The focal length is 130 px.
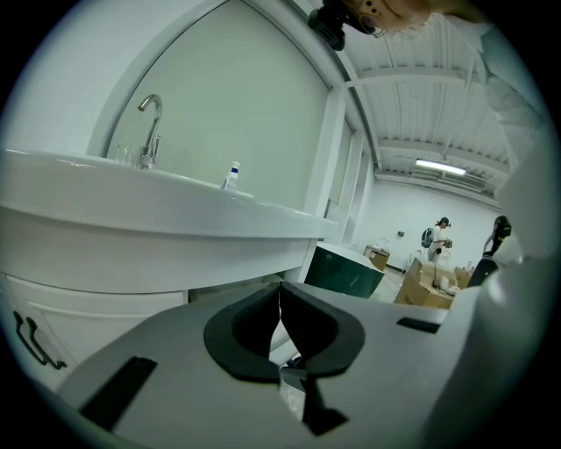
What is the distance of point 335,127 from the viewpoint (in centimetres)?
122.2

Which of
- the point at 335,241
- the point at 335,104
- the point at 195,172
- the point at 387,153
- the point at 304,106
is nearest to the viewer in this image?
the point at 195,172

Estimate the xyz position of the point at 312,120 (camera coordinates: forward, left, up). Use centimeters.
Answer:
(114.7, -33.9, 106.3)

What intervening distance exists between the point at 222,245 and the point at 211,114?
790mm

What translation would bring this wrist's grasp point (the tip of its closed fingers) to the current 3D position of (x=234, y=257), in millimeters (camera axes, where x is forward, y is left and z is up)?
(77, 75, 2)

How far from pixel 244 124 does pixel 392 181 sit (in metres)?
4.385

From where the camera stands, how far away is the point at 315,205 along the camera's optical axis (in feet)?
4.356

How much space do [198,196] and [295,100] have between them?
1.370m

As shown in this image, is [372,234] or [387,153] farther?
[372,234]

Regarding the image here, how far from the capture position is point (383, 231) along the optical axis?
128.90 inches

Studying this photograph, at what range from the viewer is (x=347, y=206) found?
2.058m

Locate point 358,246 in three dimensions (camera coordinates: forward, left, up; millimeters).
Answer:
(3610, -2389, -722)

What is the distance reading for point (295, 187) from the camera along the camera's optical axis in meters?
1.211

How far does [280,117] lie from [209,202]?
1.110 meters

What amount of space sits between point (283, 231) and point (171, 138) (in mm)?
721

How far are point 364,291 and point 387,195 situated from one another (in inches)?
160.72

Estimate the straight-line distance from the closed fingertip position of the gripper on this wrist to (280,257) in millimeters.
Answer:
165

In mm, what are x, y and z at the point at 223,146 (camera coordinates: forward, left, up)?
(659, 323, 441)

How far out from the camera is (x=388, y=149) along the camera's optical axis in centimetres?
225.6

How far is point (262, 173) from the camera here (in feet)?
2.982

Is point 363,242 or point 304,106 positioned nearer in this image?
point 304,106

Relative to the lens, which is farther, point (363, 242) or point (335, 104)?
point (363, 242)

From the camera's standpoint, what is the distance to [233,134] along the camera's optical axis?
2.228ft

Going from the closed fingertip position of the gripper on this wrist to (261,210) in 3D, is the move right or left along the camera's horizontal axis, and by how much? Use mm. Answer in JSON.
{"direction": "left", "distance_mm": 31}

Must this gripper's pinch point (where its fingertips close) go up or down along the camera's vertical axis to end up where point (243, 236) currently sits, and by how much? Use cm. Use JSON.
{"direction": "up", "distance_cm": 3.7}

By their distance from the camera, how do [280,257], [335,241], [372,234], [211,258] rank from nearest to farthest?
[211,258]
[280,257]
[335,241]
[372,234]

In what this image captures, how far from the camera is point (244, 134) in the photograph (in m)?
0.729
